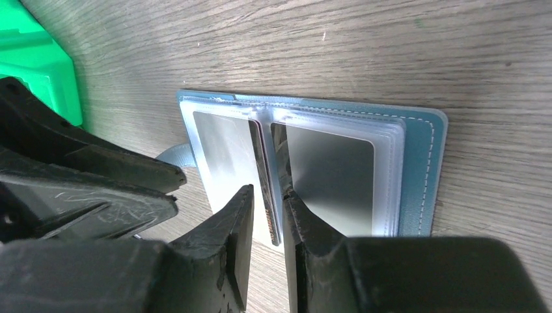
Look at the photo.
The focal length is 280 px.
what's the real distance the grey card at (332, 176) to the slate-blue card holder at (423, 163)
Report lengths in cm. Digits only.
3.9
What's the camera depth reading for the grey card at (332, 176) (cm)? Digits only.
12.9
Find the distance between the slate-blue card holder at (423, 163) and the camera. Report lengths in cm. Digits only.
10.3
By how much does the camera's distance to the dark card at (262, 157) exceed its distance to the wood-grain counter at (390, 45) (cm)? Digits only.
5.6
Let me know the depth of the spot at pixel (146, 200). Report lengths in cm. Digits only.
15.5
How far is the spot at pixel (358, 109) from where the picture was taken (cm)? Digits only.
11.2
How far is the spot at pixel (32, 81) from me, looking through this camera (cm)? Digits only.
26.9
